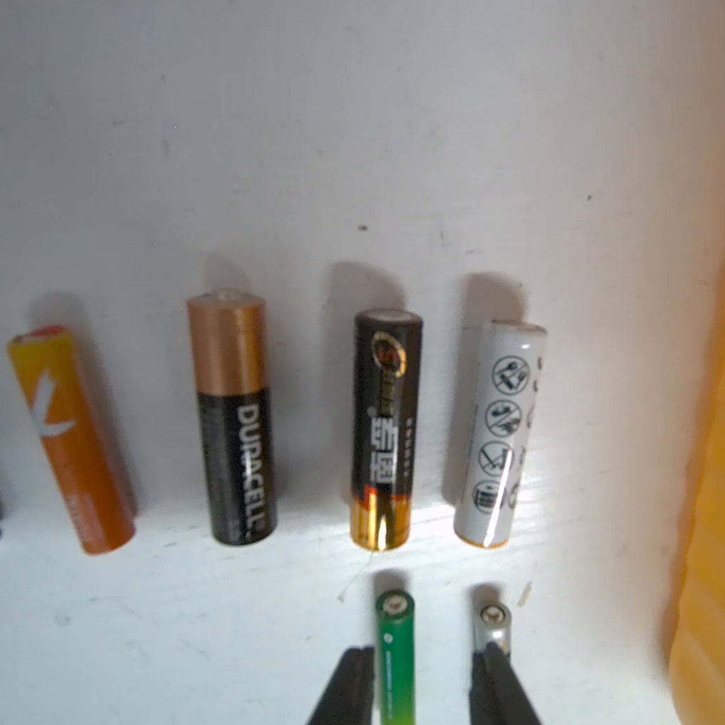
* **the thin battery at [234, 426] real width:** 0.5 inches
* **length of the thin battery at [234, 426]:** 1.9 inches
* **distant one of the green battery at [393, 604], the thin battery at [234, 426]:** the green battery
